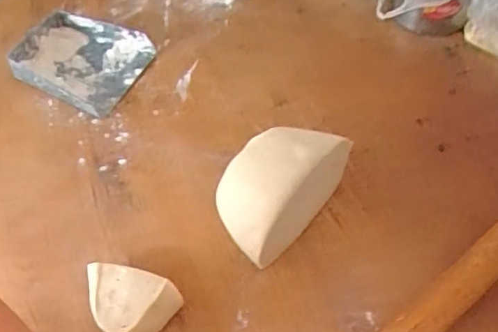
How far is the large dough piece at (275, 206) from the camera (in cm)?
57.1
